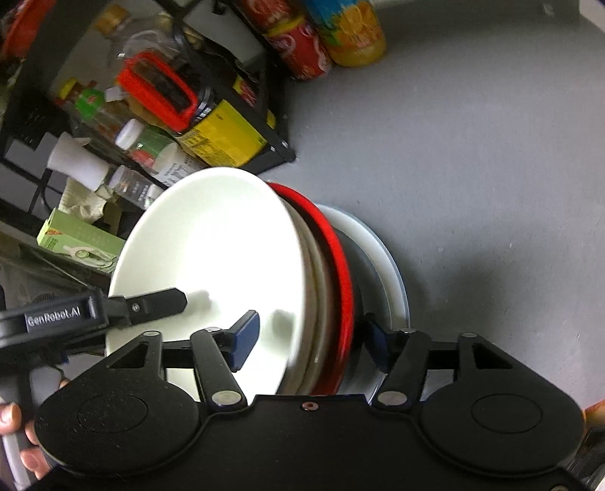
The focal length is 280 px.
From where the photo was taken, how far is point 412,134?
0.806 ft

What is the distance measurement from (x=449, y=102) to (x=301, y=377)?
0.930ft

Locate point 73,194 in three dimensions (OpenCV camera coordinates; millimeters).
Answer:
(-441, -102, 376)

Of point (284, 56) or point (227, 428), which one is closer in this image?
point (227, 428)

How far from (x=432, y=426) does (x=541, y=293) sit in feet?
0.593

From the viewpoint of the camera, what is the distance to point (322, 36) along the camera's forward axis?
0.277 metres

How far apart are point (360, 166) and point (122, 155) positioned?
0.338 meters

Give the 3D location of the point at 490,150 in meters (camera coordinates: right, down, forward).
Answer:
(0.160, -0.088, 0.204)

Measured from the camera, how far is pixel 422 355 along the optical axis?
0.251 ft

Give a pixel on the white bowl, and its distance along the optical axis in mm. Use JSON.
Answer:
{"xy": [212, 241], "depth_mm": 196}

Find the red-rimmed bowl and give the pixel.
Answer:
(340, 249)

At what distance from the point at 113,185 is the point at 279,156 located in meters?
0.242

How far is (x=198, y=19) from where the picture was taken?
0.830 ft

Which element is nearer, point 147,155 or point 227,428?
point 227,428

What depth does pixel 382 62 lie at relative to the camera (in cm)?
29.8

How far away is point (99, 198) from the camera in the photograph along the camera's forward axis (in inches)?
15.37

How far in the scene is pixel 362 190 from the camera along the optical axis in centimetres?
25.2

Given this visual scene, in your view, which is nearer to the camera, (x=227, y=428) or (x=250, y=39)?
(x=227, y=428)

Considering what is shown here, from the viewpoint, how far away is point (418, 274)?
0.205 metres
